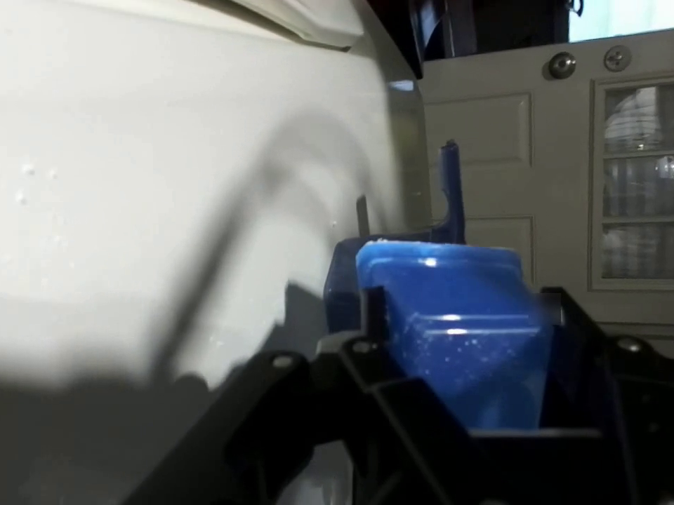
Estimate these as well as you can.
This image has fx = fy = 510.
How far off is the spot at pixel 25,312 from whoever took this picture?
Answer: ~12.0 cm
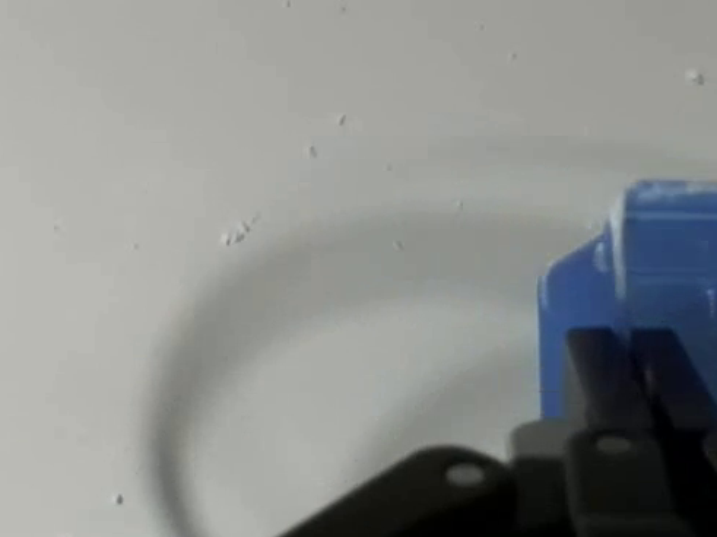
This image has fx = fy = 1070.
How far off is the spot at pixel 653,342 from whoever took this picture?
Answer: ~15.6 cm
